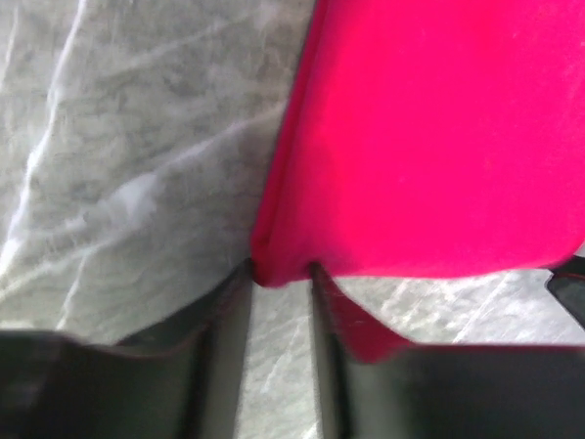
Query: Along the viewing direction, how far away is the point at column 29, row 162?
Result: roughly 9.9 centimeters
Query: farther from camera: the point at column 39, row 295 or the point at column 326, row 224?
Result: the point at column 326, row 224
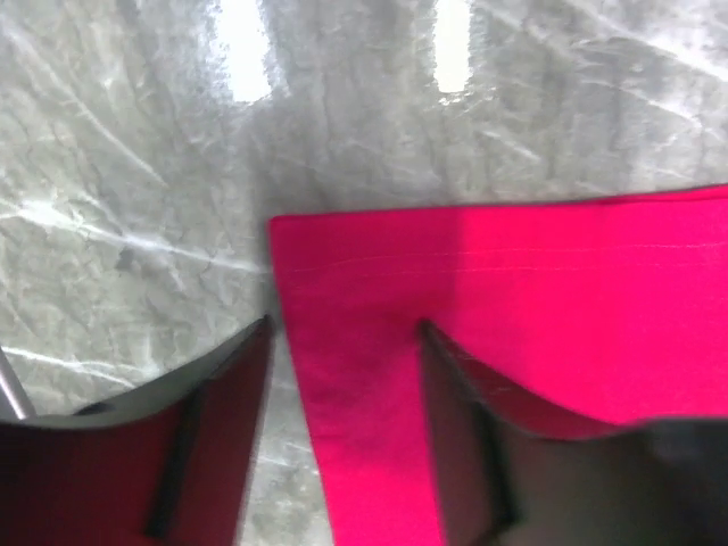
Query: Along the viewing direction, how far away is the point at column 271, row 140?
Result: roughly 12.3 centimeters
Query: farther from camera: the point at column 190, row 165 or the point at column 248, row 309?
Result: the point at column 248, row 309
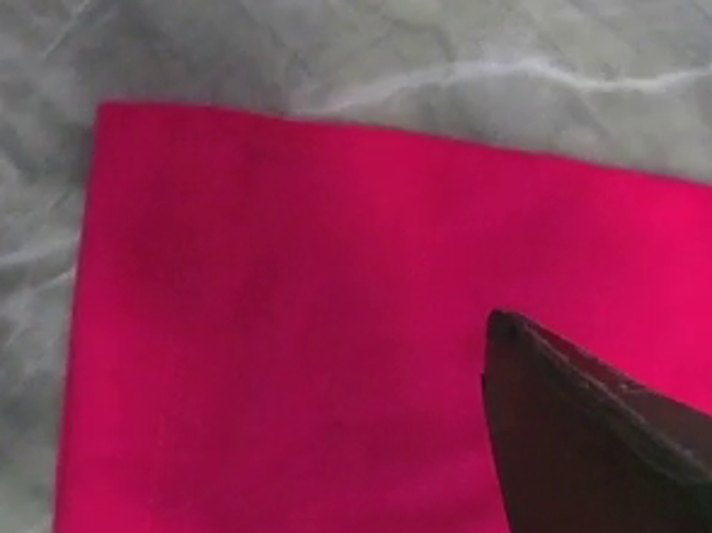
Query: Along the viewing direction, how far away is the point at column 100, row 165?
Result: roughly 14.1 centimeters
